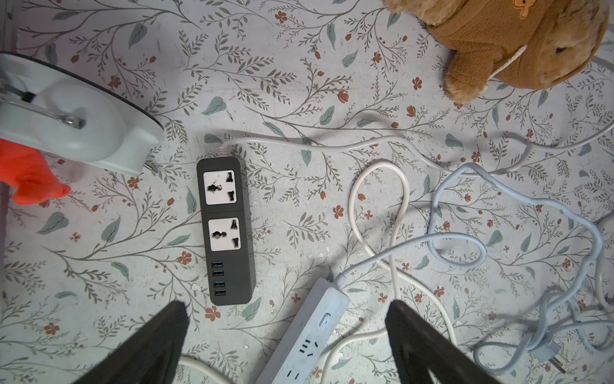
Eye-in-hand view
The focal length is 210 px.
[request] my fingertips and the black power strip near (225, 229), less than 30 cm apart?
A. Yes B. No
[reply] A. Yes
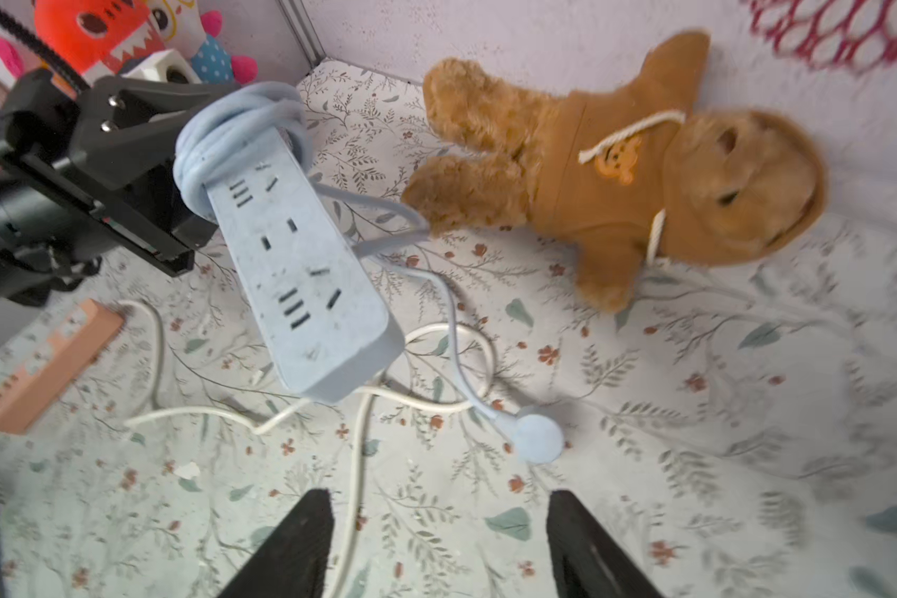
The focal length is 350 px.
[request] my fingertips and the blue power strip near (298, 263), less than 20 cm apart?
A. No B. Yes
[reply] B. Yes
